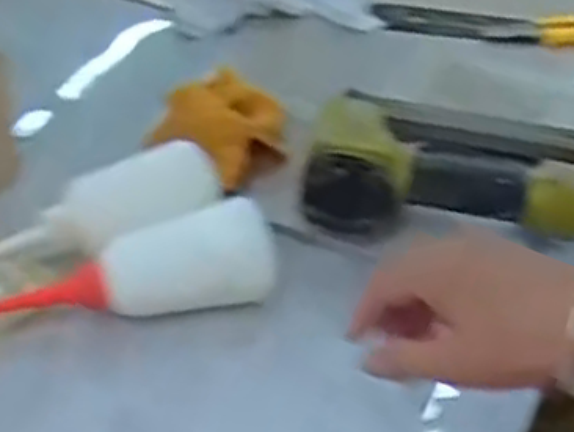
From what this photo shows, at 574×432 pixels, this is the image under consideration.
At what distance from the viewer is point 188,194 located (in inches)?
25.09

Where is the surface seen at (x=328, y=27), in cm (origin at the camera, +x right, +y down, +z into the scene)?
(3.6, -16.5, 89.2)

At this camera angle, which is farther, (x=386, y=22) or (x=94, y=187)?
(x=386, y=22)

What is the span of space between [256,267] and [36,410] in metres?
0.157

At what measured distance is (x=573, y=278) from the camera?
0.418m

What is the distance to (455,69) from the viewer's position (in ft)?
2.855

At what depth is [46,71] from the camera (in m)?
0.869

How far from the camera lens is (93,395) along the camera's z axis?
55.5 centimetres

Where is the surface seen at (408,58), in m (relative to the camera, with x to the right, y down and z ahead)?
(0.106, -0.136, 0.880)

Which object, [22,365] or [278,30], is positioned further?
[278,30]

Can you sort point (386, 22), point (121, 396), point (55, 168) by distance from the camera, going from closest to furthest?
1. point (121, 396)
2. point (55, 168)
3. point (386, 22)

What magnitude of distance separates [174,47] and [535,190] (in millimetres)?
361

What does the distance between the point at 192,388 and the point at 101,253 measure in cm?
9.9

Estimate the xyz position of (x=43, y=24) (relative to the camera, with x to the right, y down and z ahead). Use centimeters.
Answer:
(-21.3, -16.6, 87.6)

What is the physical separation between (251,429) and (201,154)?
0.608 ft

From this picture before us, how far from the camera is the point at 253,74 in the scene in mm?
886

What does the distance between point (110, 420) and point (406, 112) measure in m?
0.337

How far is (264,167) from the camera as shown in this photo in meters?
0.732

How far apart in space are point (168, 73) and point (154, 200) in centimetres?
25.5

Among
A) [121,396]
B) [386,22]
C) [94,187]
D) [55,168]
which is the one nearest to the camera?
[121,396]

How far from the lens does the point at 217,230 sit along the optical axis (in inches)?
23.64

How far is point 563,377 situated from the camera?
1.336 ft
